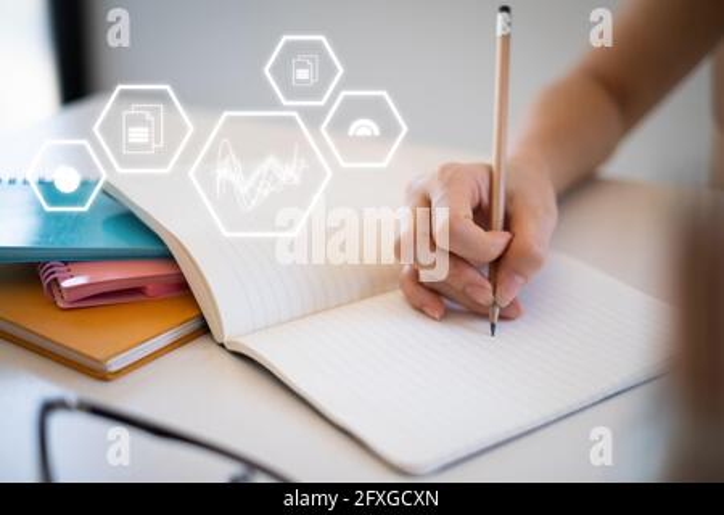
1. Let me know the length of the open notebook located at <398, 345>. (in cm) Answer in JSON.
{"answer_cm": 27.0}
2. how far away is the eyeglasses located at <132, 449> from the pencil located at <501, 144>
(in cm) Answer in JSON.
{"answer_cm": 22.4}
